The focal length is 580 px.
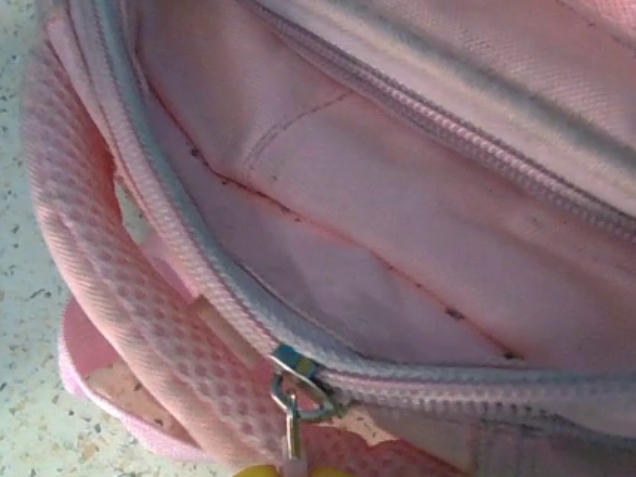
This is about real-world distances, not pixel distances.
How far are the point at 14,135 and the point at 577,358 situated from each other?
19.3 centimetres

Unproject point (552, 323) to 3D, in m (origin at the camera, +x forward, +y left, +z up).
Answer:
(0.114, -0.046, -0.017)

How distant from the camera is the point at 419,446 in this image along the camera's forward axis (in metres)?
0.10

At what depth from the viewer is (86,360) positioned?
0.14m

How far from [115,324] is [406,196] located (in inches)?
2.49

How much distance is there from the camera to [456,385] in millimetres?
99

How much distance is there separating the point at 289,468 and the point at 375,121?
76 mm

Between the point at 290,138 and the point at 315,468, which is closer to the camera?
the point at 315,468

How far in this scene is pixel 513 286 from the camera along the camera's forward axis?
0.12m

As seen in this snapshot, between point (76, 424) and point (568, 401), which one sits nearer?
point (568, 401)

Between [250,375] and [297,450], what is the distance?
0.063 feet

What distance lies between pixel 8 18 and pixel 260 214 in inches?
6.57

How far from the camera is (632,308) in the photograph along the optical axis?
0.380 ft

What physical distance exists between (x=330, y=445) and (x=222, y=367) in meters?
0.02

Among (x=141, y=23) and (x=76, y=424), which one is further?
(x=76, y=424)

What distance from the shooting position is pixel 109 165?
0.403ft

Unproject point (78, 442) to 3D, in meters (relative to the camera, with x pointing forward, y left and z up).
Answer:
(0.165, 0.071, -0.060)

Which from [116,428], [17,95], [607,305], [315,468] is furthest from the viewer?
[17,95]

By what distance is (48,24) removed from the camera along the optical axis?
0.13m

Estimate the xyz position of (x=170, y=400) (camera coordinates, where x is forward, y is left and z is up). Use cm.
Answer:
(10.4, 2.7, -3.0)

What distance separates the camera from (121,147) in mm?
115

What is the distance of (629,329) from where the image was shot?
0.11 meters

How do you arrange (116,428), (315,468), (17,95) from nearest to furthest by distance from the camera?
(315,468)
(116,428)
(17,95)
